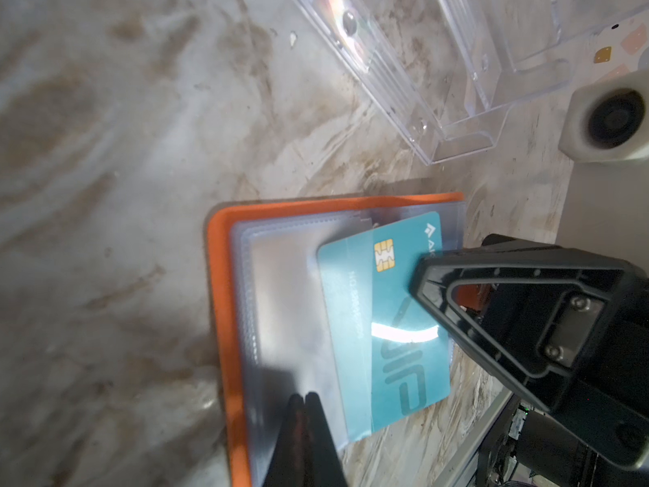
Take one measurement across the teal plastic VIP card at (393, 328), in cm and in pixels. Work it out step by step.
Real size ≈ 8.4 cm
Edges: (377, 228), (407, 415)
Size in pixels = sqrt((407 - 377)^2 + (415 - 228)^2) = 189 px
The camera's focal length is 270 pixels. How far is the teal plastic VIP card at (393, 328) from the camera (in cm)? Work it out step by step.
Depth = focal length * real size / size in pixels = 270 * 8.4 / 189 = 12.0 cm
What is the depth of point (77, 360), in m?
0.064
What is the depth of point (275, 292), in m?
0.091
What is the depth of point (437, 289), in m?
0.112
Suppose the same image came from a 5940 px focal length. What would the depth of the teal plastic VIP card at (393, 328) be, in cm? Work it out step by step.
Depth = focal length * real size / size in pixels = 5940 * 8.4 / 189 = 264.0 cm
